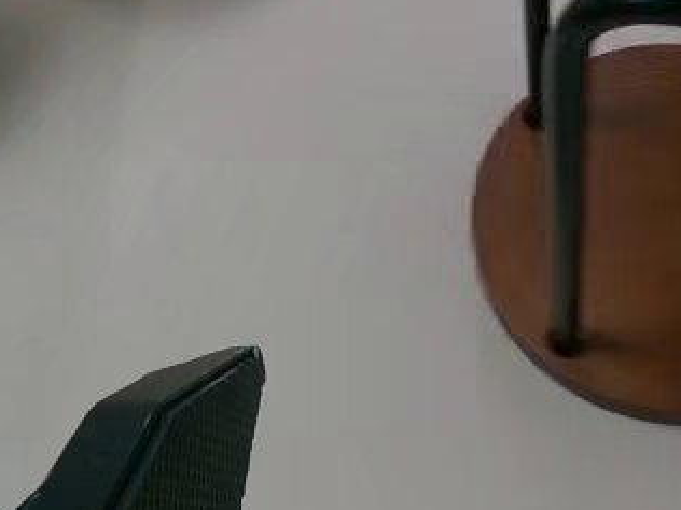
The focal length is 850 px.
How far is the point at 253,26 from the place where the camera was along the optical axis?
27.0cm

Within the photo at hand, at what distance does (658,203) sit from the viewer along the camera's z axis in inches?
8.23

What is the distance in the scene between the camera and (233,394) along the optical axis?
0.310 feet

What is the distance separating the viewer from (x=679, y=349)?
0.19m

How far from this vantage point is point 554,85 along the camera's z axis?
11.4 cm

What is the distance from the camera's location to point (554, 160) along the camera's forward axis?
0.428 feet

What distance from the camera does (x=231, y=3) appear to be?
276mm

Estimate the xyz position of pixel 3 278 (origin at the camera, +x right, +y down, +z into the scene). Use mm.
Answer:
(-91, 6, 245)

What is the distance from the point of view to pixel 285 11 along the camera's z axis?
0.887 ft

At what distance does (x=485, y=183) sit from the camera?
0.737 ft

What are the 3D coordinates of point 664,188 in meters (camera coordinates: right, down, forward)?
(0.084, -0.018, 0.211)

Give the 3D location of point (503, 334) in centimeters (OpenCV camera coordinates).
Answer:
(4.1, 2.0, 20.9)
